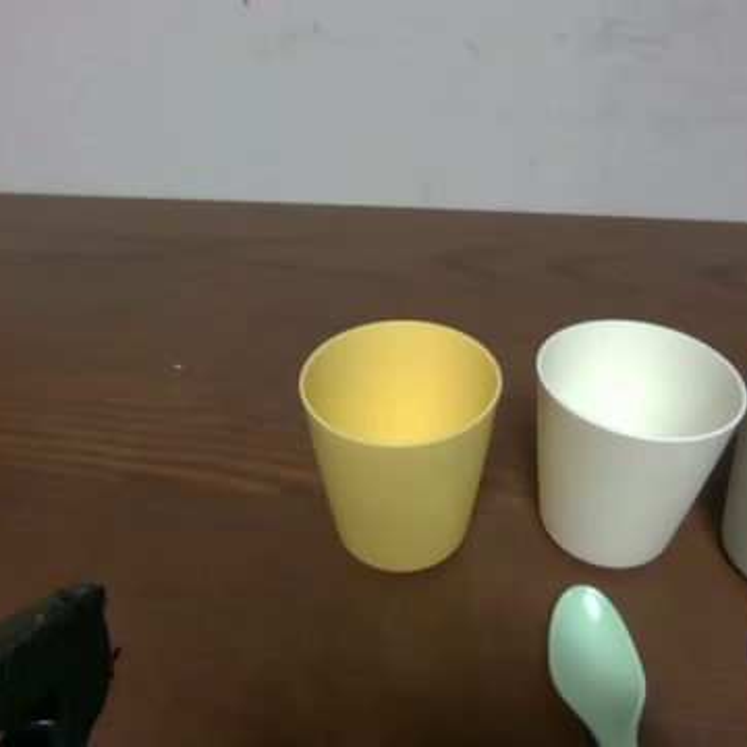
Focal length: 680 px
Operator: Sighting down the gripper, is the yellow cup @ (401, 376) within 4 centimeters of that line?
Robot: No.
Operator: To line the hand up with the teal spoon, how far left or right, and how far up or down? [centimeters] No need to be exact.
Robot: 6 to the right and 13 down
Operator: What's the depth to the yellow cup? [centimeters] No need to be exact. Leave out the unit.
Robot: 29
